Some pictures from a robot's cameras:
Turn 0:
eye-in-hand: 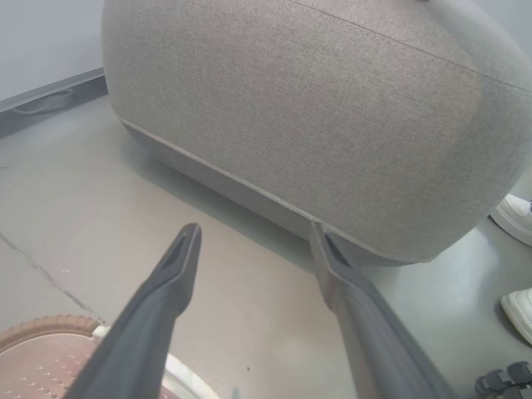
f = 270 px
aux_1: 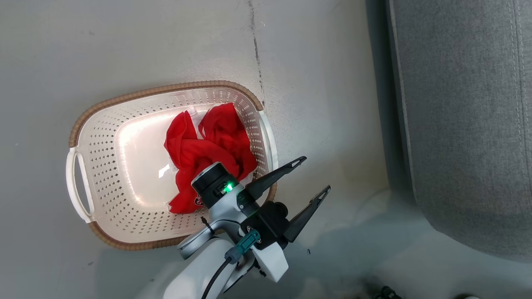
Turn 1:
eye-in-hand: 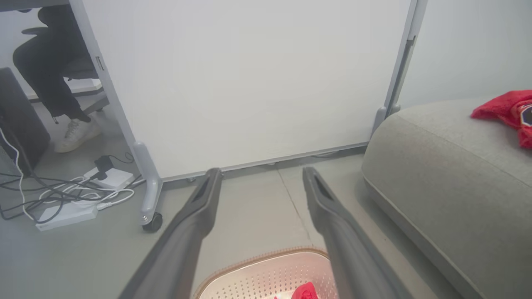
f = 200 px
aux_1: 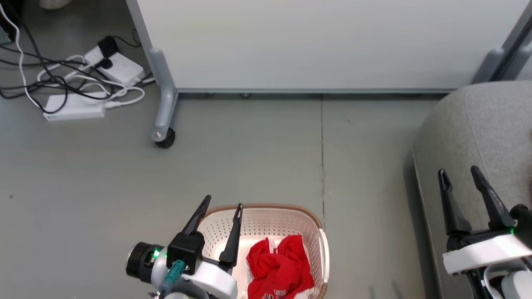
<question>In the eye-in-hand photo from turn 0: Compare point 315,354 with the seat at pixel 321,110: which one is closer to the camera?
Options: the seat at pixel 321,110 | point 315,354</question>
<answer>the seat at pixel 321,110</answer>
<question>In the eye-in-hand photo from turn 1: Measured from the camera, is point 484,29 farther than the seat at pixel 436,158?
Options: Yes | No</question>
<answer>Yes</answer>
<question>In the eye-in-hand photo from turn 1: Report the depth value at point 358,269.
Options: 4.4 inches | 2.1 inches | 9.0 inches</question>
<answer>2.1 inches</answer>
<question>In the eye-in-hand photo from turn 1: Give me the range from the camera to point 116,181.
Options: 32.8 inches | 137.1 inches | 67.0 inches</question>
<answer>32.8 inches</answer>
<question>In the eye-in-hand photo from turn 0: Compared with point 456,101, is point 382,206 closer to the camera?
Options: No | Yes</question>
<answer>No</answer>
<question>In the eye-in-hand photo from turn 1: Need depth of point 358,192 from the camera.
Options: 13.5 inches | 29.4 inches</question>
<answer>29.4 inches</answer>
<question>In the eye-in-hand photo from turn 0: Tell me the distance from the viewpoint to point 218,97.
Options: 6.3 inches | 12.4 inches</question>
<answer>12.4 inches</answer>
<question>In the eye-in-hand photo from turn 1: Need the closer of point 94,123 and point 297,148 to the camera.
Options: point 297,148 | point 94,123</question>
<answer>point 297,148</answer>
